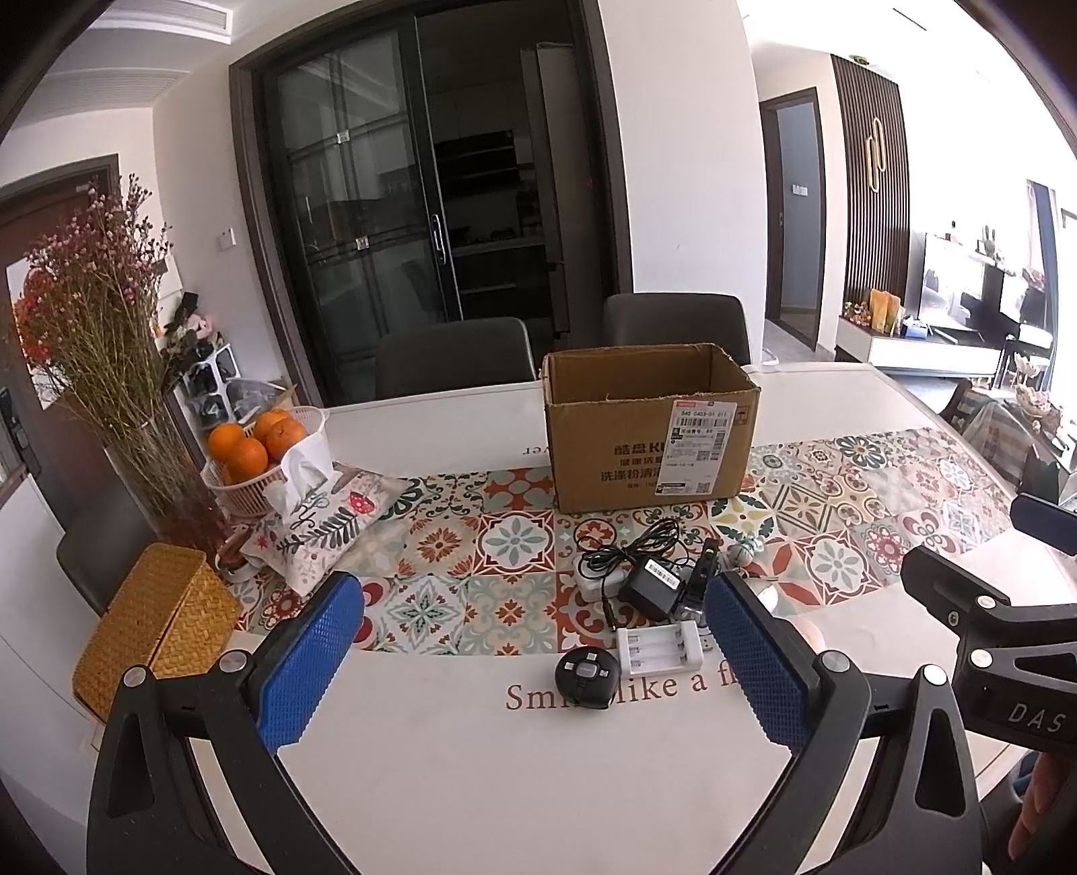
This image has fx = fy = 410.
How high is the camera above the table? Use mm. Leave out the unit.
353

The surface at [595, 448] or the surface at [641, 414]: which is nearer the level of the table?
surface at [595, 448]

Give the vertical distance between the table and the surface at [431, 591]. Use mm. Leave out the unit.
0

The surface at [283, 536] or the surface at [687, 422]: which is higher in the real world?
surface at [687, 422]

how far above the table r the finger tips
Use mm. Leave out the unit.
251

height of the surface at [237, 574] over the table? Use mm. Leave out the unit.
20

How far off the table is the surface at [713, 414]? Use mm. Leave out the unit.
135

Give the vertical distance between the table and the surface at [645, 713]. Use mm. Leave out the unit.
0

